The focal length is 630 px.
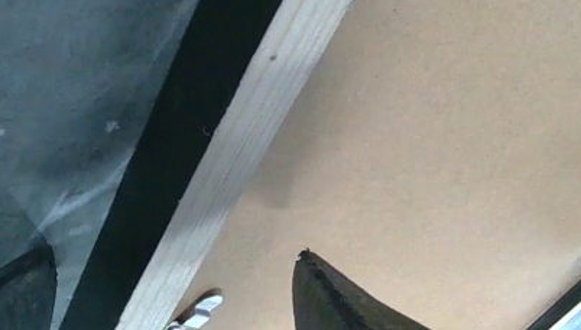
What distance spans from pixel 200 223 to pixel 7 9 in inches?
2.22

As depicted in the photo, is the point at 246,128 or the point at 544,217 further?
the point at 544,217

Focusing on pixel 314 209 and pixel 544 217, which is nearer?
pixel 314 209

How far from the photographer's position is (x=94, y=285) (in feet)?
0.482

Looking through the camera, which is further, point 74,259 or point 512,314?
point 512,314

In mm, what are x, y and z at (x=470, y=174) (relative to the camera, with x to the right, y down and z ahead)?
(55, 3, 206)

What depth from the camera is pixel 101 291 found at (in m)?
0.145

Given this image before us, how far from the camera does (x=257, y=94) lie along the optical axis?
4.52 inches

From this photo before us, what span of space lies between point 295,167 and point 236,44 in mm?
48

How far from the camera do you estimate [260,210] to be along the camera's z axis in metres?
0.158

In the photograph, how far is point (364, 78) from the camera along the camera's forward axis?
0.148 meters

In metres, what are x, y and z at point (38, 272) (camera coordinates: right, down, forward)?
(-0.055, 0.023, 0.128)

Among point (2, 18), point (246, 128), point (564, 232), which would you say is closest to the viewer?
point (2, 18)

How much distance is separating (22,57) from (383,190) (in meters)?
0.111

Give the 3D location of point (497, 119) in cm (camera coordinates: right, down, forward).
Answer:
(5.9, -1.3, 19.3)

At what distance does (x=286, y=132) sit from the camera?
5.64 inches

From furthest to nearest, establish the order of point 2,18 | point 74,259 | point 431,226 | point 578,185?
1. point 578,185
2. point 431,226
3. point 74,259
4. point 2,18

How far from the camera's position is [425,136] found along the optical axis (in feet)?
0.580

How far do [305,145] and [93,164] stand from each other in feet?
0.164

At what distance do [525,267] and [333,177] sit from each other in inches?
7.05

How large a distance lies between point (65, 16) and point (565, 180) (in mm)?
210

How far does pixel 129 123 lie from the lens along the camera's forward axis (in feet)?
0.420

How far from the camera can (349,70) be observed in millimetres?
143
